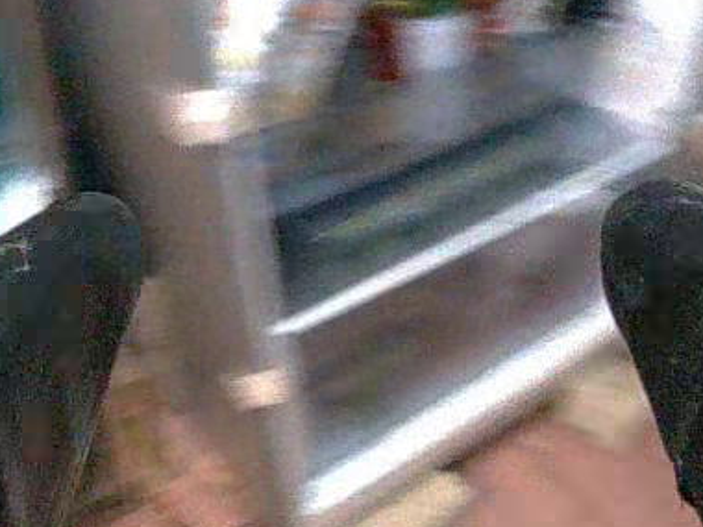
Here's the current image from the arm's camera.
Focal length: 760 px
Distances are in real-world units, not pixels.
How long would a straight line from the spot at (524, 296) to the spot at (528, 511) be?
26.3cm.
Tell me the distance between the camera and the spot at (47, 185).
61.0cm.
i need the depth for the spot at (528, 511)
92.8cm.
Of the spot at (676, 280) and the spot at (439, 381), which one is farther from the camera?
The spot at (439, 381).
Distance of the spot at (450, 459) from the lens?
96.7cm.
